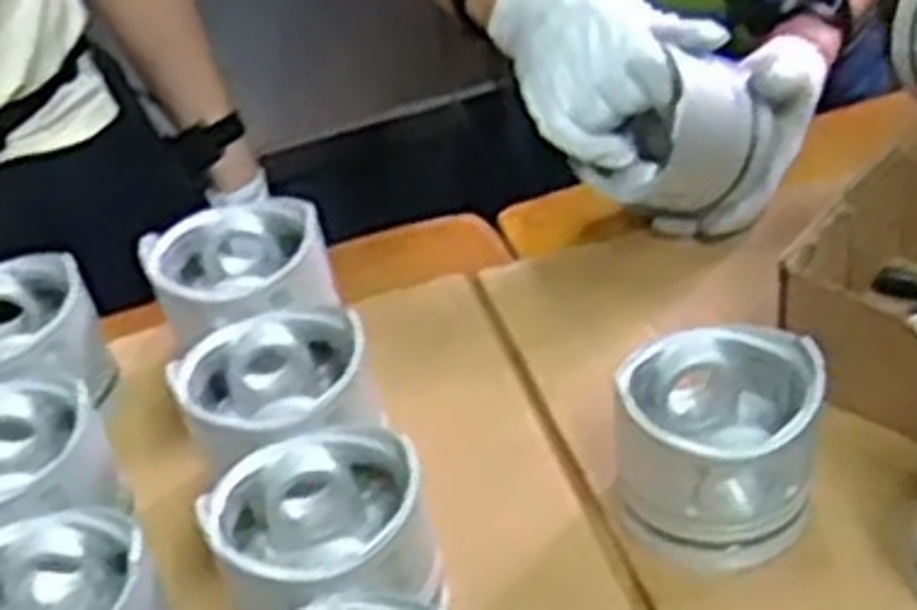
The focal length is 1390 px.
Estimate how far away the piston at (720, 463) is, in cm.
71.9
